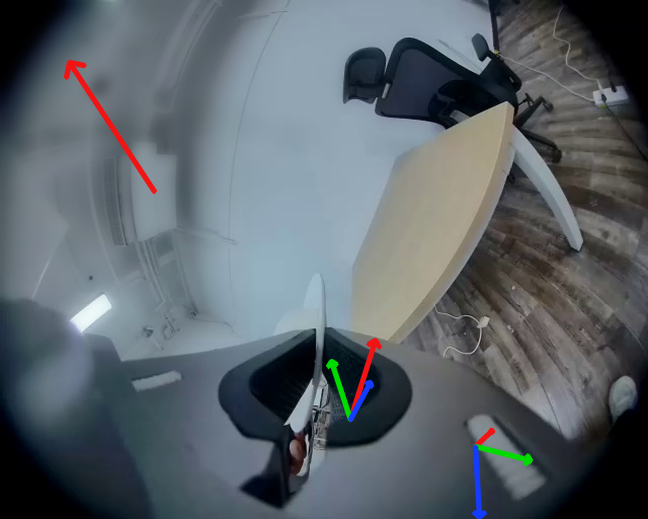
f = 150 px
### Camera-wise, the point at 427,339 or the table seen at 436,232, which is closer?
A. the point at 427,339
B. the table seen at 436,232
B.

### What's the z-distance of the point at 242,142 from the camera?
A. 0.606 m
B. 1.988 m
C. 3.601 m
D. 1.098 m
D.

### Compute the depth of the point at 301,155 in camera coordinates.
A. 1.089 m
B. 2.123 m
A.

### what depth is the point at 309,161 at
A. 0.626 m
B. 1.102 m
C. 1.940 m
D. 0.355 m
B.

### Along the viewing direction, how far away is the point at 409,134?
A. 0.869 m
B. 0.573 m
A.

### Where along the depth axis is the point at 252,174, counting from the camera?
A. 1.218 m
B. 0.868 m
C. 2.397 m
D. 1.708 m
A.

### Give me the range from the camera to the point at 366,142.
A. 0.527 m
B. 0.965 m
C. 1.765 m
B.

